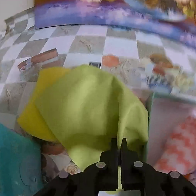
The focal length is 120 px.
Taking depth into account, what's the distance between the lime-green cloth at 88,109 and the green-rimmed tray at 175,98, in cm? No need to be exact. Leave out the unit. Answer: 12
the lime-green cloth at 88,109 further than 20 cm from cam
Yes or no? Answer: no
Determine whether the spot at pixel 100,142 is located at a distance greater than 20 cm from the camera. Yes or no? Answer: no
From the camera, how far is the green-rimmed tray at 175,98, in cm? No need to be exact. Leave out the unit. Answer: 14
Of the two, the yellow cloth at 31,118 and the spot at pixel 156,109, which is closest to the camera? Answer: yellow cloth at 31,118
